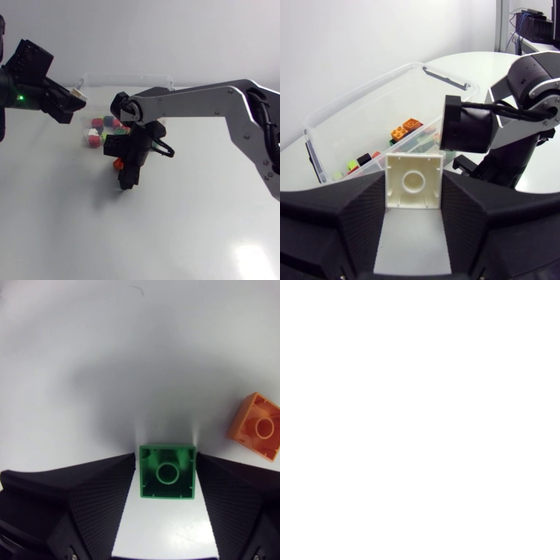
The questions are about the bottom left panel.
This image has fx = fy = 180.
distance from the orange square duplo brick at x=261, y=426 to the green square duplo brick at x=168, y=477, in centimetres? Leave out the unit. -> 6.6
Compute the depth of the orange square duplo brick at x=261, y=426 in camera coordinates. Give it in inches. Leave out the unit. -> 3.6
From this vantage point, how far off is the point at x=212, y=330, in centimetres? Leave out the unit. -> 11.2
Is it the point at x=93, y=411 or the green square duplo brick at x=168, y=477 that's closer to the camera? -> green square duplo brick at x=168, y=477
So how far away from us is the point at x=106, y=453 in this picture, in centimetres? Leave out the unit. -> 12.8
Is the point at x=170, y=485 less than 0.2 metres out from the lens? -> yep
